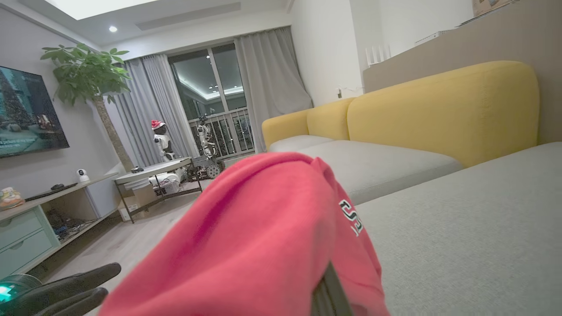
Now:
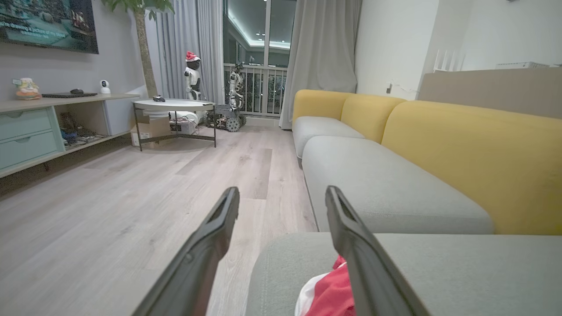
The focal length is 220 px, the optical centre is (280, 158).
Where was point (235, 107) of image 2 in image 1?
[211, 155]
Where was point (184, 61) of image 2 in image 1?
[151, 130]
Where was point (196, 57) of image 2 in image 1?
[160, 123]
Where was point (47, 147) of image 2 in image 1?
[42, 246]
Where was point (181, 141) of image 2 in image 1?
[169, 201]
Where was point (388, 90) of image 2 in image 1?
[339, 95]
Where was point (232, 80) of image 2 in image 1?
[200, 132]
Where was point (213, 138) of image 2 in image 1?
[199, 188]
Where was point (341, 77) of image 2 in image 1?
[298, 98]
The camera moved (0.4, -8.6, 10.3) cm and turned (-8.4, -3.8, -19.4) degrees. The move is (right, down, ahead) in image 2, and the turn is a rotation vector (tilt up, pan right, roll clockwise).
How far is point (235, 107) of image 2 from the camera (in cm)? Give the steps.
Same point in image 1: (211, 155)
Lens distortion: small
Corrected for the turn = (211, 155) rotated by (8.4, 3.8, 19.4) degrees = (236, 103)
Shift in y = 103 - 107 = -4 px, too small to triangulate
Depth by eye ≈ 332.4 cm
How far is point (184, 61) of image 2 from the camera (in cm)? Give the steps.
Same point in image 1: (151, 130)
Lens distortion: small
Corrected for the turn = (151, 130) rotated by (8.4, 3.8, 19.4) degrees = (187, 59)
Shift in x = 187 - 184 = 3 px, too small to triangulate
Depth by eye ≈ 335.1 cm
